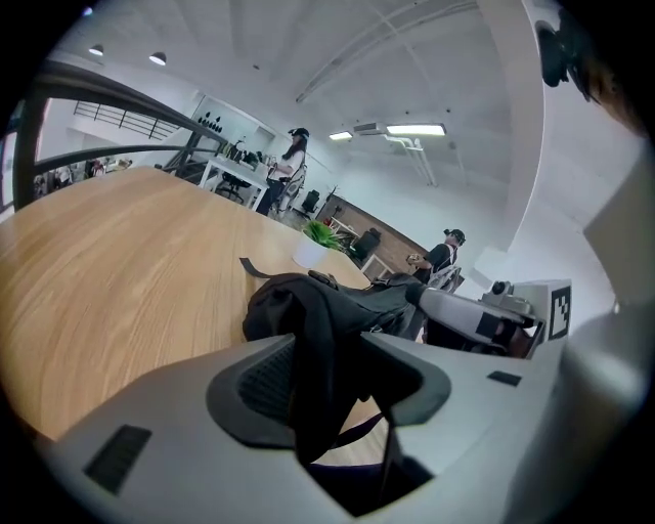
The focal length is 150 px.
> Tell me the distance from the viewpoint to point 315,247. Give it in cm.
About 46.1 centimetres.
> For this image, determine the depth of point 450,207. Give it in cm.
About 257.6 centimetres.
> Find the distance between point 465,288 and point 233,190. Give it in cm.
About 478.3 centimetres.
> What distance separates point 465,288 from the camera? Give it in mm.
About 2005 millimetres.
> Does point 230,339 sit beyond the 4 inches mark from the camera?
Yes.
